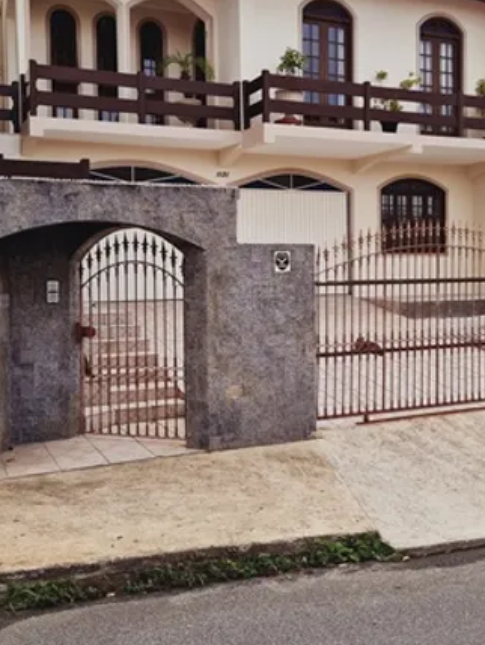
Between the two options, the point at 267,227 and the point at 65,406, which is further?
the point at 267,227

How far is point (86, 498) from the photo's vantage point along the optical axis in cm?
564

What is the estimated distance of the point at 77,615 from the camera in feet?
13.7

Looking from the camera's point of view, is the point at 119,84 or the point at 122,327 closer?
the point at 122,327

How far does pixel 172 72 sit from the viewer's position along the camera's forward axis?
14.0 m

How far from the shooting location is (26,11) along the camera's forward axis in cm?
1199

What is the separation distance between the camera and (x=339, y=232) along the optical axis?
49.0 ft

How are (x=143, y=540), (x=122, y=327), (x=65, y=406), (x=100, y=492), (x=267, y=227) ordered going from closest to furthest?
(x=143, y=540) → (x=100, y=492) → (x=65, y=406) → (x=122, y=327) → (x=267, y=227)

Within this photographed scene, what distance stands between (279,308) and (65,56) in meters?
9.18

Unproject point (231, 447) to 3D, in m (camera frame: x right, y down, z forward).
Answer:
(-0.11, 1.20, 6.84)

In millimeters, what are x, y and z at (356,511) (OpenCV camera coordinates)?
(898, 1485, 5589)

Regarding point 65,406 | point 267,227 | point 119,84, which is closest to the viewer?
point 65,406

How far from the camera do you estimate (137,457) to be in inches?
262

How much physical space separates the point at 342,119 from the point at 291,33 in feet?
6.73

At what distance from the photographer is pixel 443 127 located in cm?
1424

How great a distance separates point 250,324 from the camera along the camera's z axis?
22.4ft

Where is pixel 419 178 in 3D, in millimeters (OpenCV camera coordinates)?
(4071, -3328, 15727)

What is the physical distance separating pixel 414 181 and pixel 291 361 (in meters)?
10.2

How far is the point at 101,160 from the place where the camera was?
504 inches

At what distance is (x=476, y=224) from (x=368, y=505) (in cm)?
1199

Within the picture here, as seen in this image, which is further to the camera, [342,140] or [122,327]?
[342,140]

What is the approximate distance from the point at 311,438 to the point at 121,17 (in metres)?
9.39

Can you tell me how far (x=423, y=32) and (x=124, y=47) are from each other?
22.3 ft
